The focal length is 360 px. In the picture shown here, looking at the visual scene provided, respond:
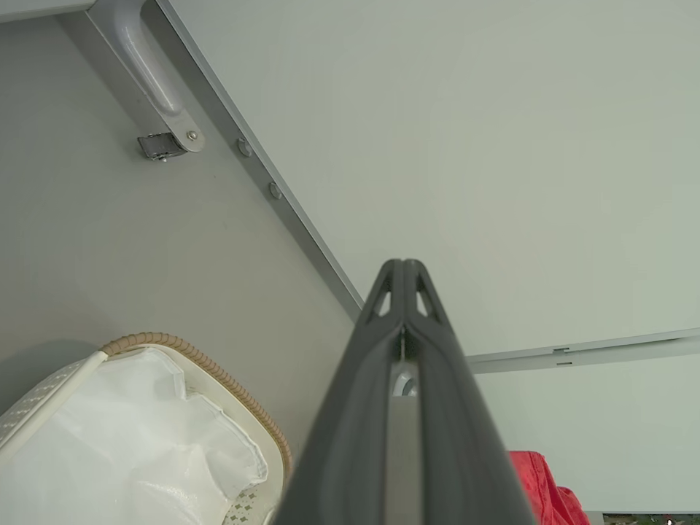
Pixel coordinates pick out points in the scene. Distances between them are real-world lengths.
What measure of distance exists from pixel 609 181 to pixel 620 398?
0.616 metres

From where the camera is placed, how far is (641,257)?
563mm

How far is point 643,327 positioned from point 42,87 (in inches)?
42.00

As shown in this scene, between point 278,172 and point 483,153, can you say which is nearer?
point 483,153

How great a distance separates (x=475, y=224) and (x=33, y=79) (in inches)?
26.10

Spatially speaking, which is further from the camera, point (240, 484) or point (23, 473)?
point (240, 484)

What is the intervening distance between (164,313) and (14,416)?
0.218 meters

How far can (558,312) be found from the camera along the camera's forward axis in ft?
2.286

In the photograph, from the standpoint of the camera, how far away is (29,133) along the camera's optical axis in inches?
17.15

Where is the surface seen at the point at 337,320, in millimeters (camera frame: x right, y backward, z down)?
(-27, -865, 138)

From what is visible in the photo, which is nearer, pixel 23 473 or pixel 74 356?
pixel 23 473

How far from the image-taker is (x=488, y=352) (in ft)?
2.718

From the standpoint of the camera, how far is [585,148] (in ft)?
1.588

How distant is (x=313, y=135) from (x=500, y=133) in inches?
12.21

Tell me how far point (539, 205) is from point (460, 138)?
182mm

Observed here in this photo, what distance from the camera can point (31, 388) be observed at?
388 millimetres

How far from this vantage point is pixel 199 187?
0.622 m

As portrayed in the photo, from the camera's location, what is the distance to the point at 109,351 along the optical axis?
356mm

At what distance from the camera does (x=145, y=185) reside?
544 millimetres

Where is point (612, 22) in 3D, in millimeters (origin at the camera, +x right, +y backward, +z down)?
(324, -380, -299)

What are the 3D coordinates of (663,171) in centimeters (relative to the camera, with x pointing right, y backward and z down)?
(47.0, -46.5, -13.7)

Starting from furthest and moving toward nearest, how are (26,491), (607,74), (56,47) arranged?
(56,47) > (607,74) > (26,491)

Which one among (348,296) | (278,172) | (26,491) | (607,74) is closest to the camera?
(26,491)
